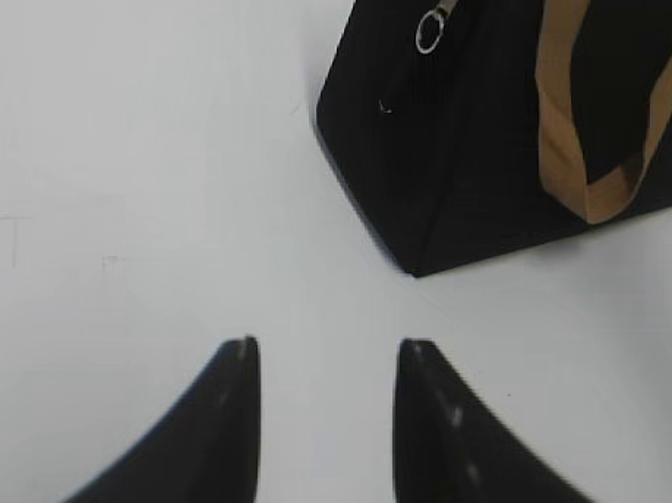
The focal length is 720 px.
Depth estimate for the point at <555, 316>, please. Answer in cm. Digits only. 43.9
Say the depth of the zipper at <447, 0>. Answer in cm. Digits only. 33.4
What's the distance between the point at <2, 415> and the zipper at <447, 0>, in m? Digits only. 0.297
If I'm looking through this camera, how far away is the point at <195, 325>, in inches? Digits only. 15.9
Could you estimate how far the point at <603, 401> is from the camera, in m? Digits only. 0.407
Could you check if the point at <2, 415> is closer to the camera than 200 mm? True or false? False
